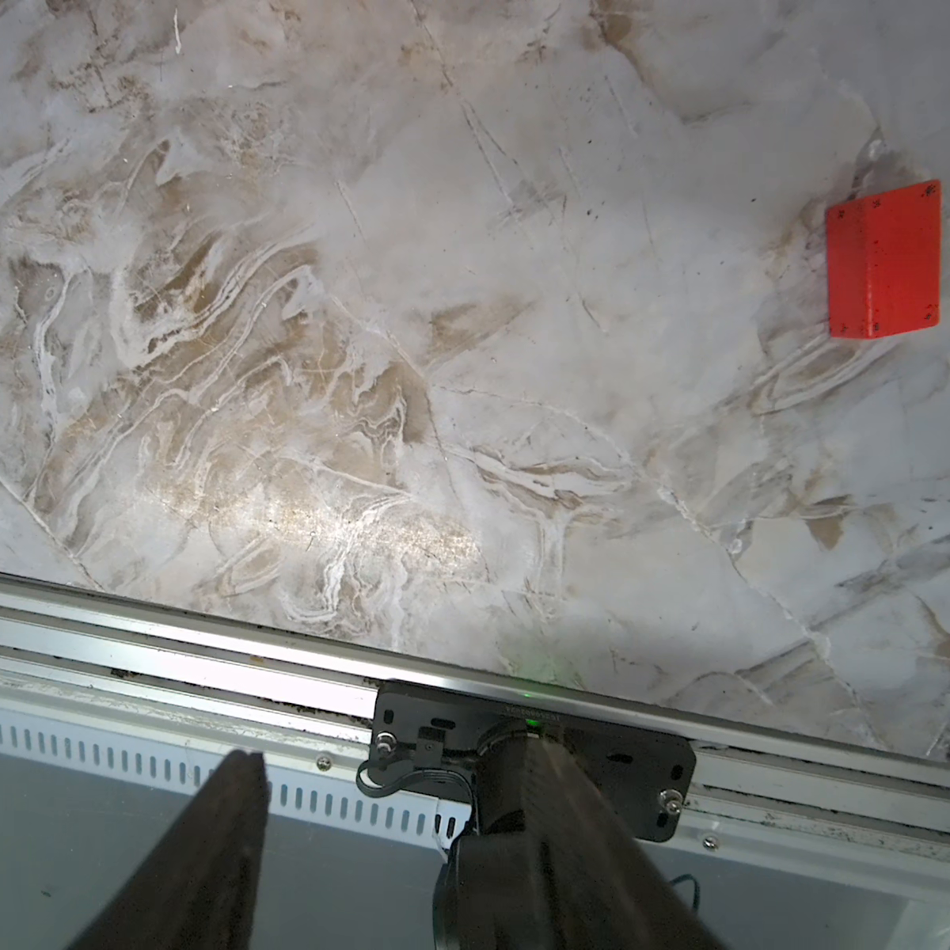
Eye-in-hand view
Along the gripper's pointing direction, the red plastic block lies ahead of the fingertips by 19.0 cm.
For a straight-on approach to the red plastic block, shift the end effector 20.8 cm to the right and 7.3 cm up.
